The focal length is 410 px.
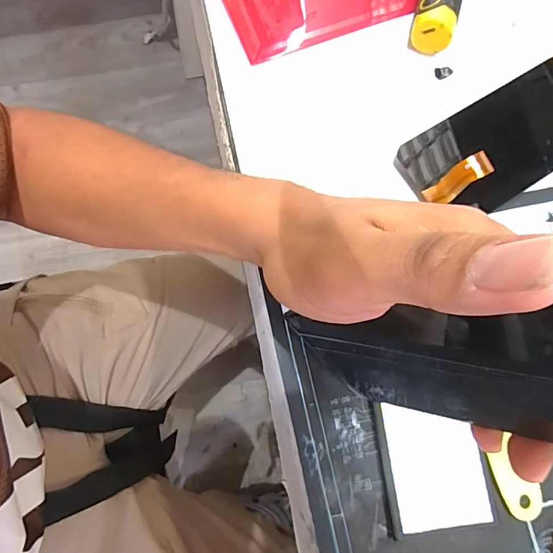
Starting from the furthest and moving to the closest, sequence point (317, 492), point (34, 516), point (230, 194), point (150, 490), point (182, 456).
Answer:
point (182, 456), point (150, 490), point (34, 516), point (317, 492), point (230, 194)

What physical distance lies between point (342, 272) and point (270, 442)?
945mm

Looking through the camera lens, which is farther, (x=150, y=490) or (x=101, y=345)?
(x=150, y=490)

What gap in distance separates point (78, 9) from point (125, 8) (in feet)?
0.43

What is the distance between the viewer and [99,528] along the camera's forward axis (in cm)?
39.8

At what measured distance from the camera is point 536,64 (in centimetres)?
33.2

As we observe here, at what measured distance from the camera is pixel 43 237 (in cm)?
106.1

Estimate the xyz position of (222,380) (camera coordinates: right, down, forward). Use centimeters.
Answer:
(-14.4, 26.1, 102.7)

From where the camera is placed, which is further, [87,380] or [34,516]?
[87,380]

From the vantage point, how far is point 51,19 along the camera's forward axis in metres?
1.10

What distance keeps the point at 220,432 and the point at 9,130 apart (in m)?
0.89

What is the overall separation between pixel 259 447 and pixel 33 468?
73.3 centimetres

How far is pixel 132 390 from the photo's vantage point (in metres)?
0.47

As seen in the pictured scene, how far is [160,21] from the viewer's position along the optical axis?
1152 millimetres

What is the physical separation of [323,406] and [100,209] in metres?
0.19

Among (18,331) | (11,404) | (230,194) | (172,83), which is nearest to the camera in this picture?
(230,194)

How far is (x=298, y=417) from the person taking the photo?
10.28 inches

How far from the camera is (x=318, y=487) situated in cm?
25.5

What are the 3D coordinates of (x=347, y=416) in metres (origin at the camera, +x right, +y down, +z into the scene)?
(0.042, 0.088, 0.265)

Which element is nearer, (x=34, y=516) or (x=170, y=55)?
(x=34, y=516)

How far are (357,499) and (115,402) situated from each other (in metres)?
0.31

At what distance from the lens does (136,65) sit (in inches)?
45.77

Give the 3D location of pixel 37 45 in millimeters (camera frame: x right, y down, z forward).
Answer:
(-687, -660, 1096)
